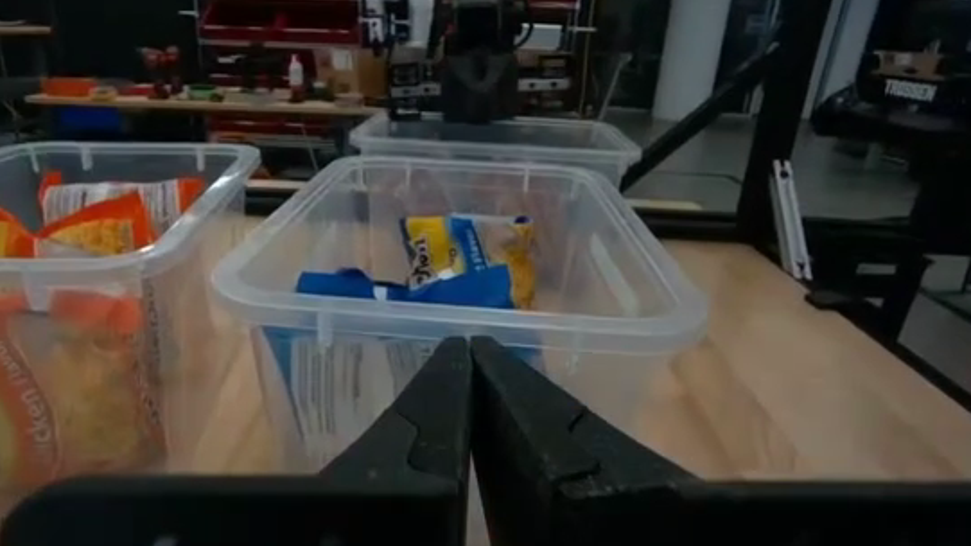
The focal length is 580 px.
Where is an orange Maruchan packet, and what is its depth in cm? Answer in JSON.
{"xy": [106, 228], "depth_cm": 33.8}
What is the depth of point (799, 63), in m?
0.659
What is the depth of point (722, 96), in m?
0.684
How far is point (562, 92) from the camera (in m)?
0.568
